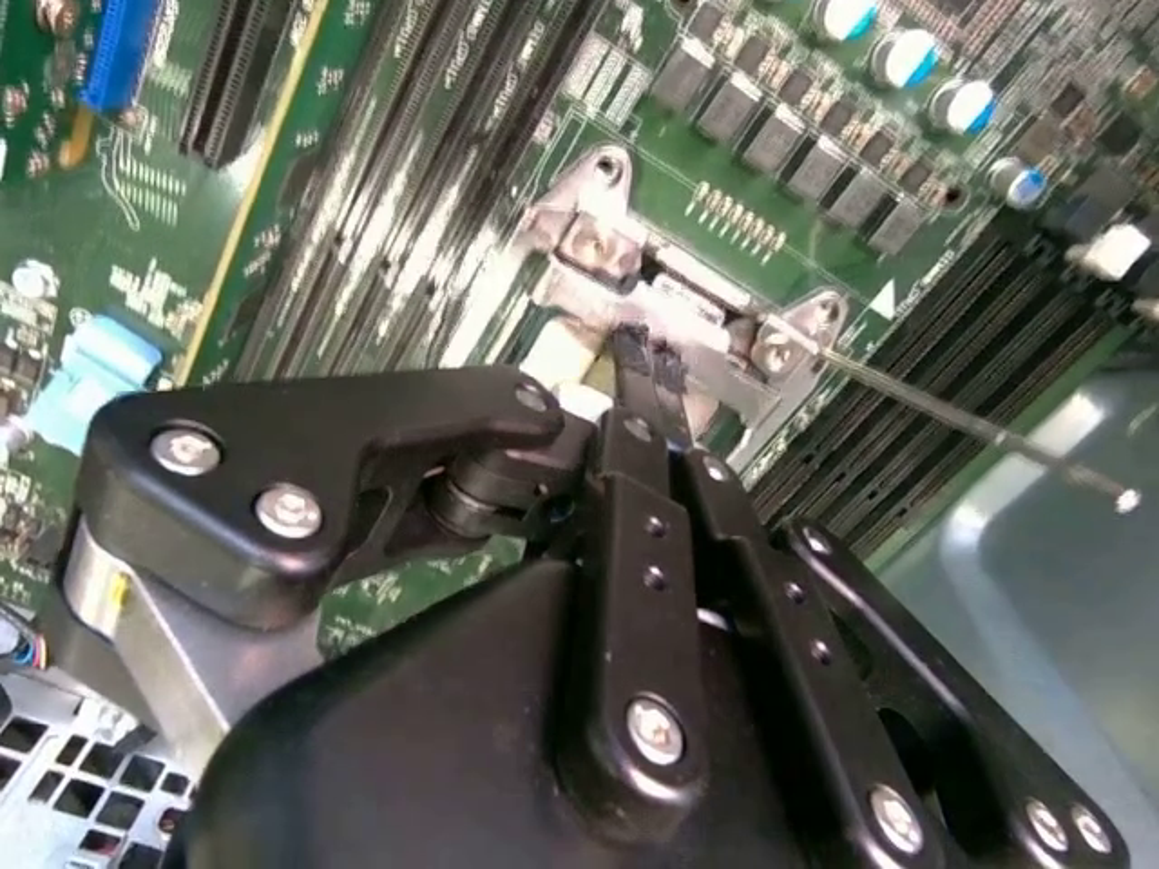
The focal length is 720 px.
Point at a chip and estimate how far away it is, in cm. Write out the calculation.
Position in the image: (685, 71)
Edge pixels: (664, 105), (702, 46)
Size in pixels = sqrt((702 - 664)^2 + (105 - 46)^2) = 70 px
Real size: about 1.2 cm
Distance = focal length * real size / size in pixels = 720 * 1.2 / 70 = 12.3 cm
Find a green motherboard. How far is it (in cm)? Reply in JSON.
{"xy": [411, 125], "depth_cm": 13.4}
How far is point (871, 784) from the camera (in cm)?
6.7
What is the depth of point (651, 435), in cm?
12.2
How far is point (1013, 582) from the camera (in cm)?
16.2
